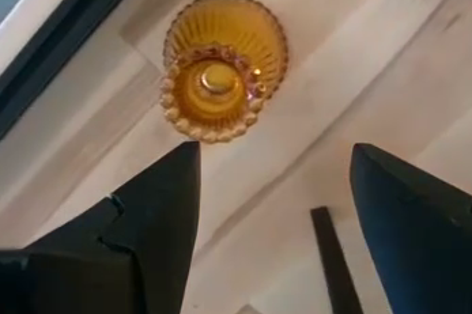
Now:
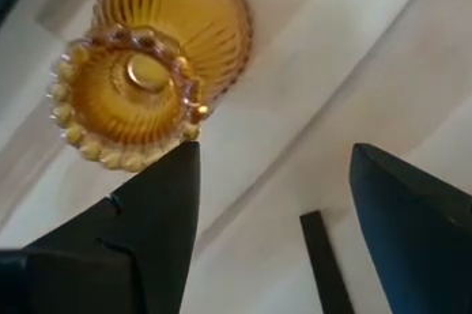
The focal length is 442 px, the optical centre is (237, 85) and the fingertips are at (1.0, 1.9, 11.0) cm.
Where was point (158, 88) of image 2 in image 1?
[227, 89]
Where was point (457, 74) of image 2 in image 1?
[445, 102]
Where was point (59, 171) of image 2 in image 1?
[118, 155]
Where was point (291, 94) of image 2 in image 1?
[309, 110]
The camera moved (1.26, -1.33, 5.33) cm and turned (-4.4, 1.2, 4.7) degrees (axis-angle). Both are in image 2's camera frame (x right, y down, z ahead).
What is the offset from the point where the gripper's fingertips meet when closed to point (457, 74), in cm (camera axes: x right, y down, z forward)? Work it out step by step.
Same point in image 1: (445, 102)
Lens distortion: small
Corrected for the turn = (445, 102) rotated by (4.4, -1.2, -4.7) degrees = (433, 51)
Shift in x = 433 − 457 = -24 px
Pixels from centre = 433 − 237 = 196 px
Depth = (focal length × move right − pixels from centre × move ahead) ÷ shift = (442 × 1.26 − 196 × 5.33) ÷ (-24) = (556.92 − 1044.68) ÷ (-24) = -487.76 ÷ (-24) = 20.3 cm
Right of the camera = (x − centre x) × depth ÷ focal length = (457 − 237) × 20.3 ÷ 442 = 10.1 cm
Down from the camera = (y − centre y) × depth ÷ focal length = (74 − 85) × 20.3 ÷ 442 = -0.5 cm
Offset = (right, down, depth) − fingertips = (10.1, -0.5, 20.3) − (1.0, 1.9, 11.0) = (9.1, -2.4, 9.3) cm
Would closing now pinch that exact spot? no
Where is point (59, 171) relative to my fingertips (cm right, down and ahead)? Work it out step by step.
Same point in image 1: (118, 155)
Lens distortion: small
Corrected for the turn = (118, 155) rotated by (4.4, -1.2, -4.7) degrees = (114, 131)
Shift in x = 114 − 59 = 55 px
Pixels from centre = 114 − 237 = -123 px
Depth = (focal length × move right − pixels from centre × move ahead) ÷ shift = (442 × 1.26 − (-123) × 5.33) ÷ 55 = (556.92 − (-655.59)) ÷ 55 = 1212.51 ÷ 55 = 22.0 cm
Right of the camera = (x − centre x) × depth ÷ focal length = (59 − 237) × 22.0 ÷ 442 = -8.9 cm
Down from the camera = (y − centre y) × depth ÷ focal length = (171 − 85) × 22.0 ÷ 442 = 4.3 cm
Offset = (right, down, depth) − fingertips = (-8.9, 4.3, 22.0) − (1.0, 1.9, 11.0) = (-9.9, 2.4, 11.0) cm
Would closing now pinch that exact spot? no
